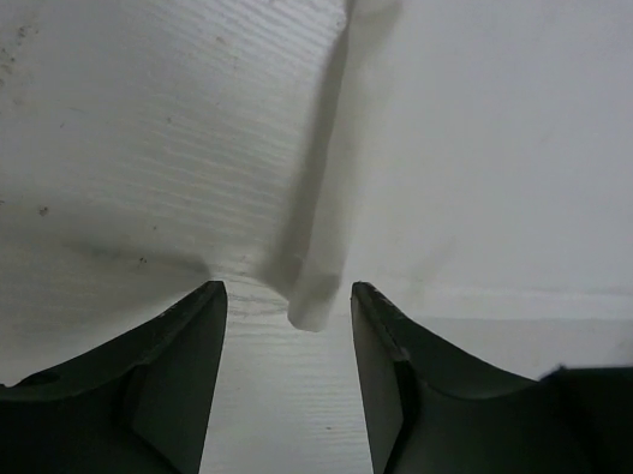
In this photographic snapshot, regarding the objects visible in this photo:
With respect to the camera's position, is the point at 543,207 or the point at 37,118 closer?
the point at 37,118

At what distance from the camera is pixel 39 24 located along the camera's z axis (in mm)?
112

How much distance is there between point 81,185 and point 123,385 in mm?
78

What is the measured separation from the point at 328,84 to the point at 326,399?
130mm

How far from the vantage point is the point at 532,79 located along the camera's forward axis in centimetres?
19.4

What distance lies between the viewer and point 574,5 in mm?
191

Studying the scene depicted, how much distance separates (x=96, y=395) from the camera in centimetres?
6.2

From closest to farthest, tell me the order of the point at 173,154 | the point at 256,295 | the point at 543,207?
the point at 173,154, the point at 256,295, the point at 543,207

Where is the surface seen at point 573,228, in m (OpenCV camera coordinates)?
(0.132, -0.004, 0.243)

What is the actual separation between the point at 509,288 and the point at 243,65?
6.76 inches

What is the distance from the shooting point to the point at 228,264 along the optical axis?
15.9cm

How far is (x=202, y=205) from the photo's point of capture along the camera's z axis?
0.148 m

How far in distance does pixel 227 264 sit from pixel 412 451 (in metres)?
0.100

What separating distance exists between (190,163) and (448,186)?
0.348 ft

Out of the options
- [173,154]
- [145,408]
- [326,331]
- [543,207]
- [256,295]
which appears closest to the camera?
[145,408]

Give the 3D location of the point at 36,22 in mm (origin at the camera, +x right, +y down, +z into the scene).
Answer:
(-69, -53, 112)

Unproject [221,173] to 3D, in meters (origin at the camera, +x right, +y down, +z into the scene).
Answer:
(-0.030, -0.020, 0.147)

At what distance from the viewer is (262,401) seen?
18.7 cm

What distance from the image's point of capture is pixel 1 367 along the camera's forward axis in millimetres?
135

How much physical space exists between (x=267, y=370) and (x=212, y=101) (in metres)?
0.104

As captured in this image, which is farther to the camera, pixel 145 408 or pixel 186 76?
pixel 186 76

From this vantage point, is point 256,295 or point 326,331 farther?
point 326,331

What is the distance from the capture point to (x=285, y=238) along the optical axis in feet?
0.545
